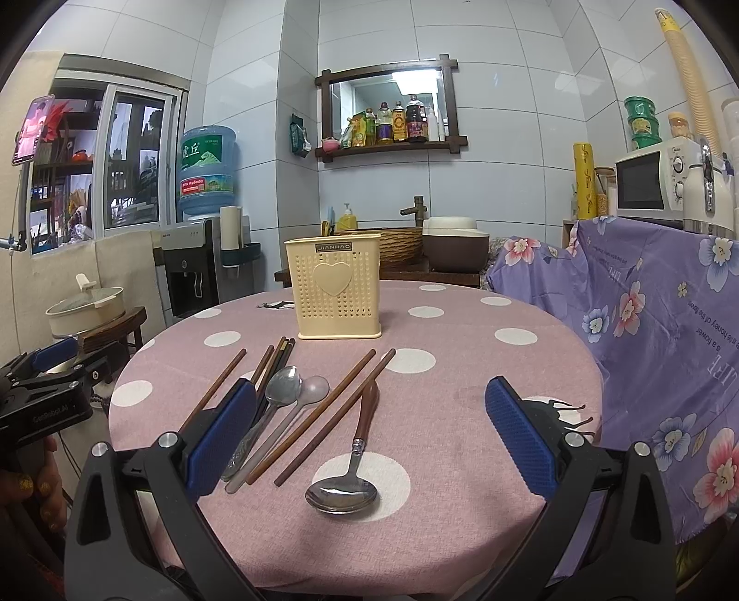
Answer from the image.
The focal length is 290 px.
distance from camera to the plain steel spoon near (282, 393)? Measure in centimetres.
28.0 centimetres or so.
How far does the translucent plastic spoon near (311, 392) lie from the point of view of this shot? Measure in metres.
The depth is 0.281 metres.
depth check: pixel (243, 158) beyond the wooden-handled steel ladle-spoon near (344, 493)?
Yes
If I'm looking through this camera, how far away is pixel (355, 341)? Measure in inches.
The camera is 16.8 inches from pixel (355, 341).
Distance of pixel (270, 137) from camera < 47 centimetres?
No
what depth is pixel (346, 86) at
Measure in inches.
Roughly 49.4 inches.
